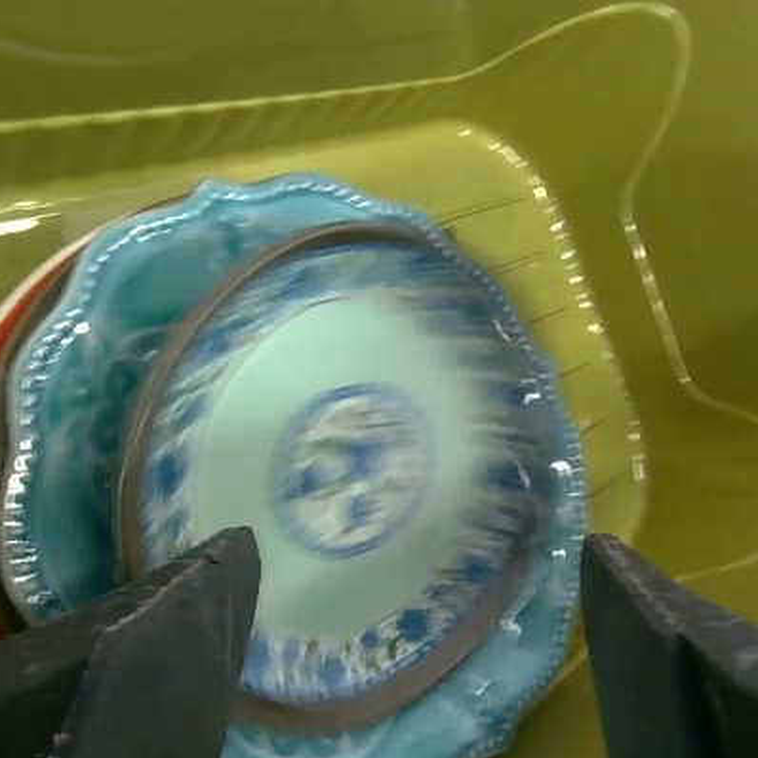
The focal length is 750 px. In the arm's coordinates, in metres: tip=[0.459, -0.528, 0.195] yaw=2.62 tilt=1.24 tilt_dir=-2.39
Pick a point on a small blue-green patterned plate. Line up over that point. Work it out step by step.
Small blue-green patterned plate: pixel (349, 408)
Where the gripper would land: (237, 577)
Offset right in the image ≈ 0.033 m
Offset up in the image ≈ 0.056 m
Image right, in the arm's axes = (cos(yaw), sin(yaw)) = (cos(2.62), sin(2.62)) = (-0.867, 0.498)
Image up, in the arm's axes = (-sin(yaw), cos(yaw)) = (-0.498, -0.867)
Move = offset right × image right + offset up × image up = 0.033 × (-0.867, 0.498) + 0.056 × (-0.498, -0.867) = (-0.056, -0.032) m
Target = tip + move = (0.459, -0.528) + (-0.056, -0.032) = (0.403, -0.560) m
Distance to move = √((-0.056)² + (-0.032)²) = 0.064 m
Already lined up (within 0.02 m)? 0.064 ≥ 0.02, so no
